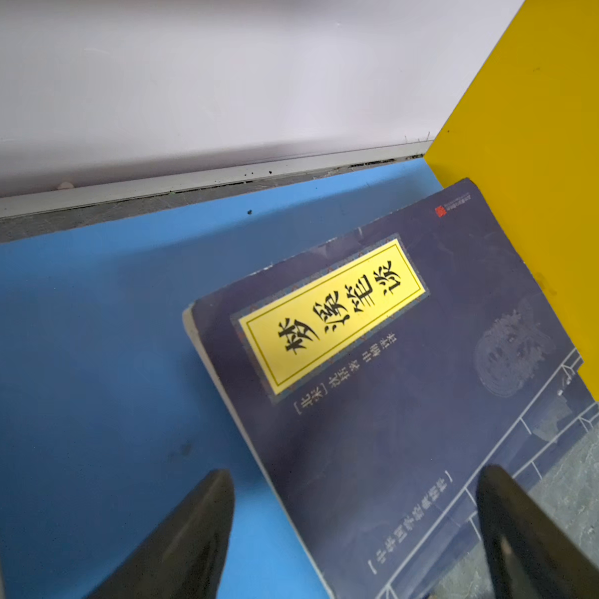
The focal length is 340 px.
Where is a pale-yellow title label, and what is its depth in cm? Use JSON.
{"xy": [299, 329], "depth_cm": 13.5}
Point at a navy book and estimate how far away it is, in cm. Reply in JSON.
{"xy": [389, 354], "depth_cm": 15.1}
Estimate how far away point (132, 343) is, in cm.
14.4
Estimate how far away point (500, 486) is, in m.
0.083
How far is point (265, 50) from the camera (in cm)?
30.2
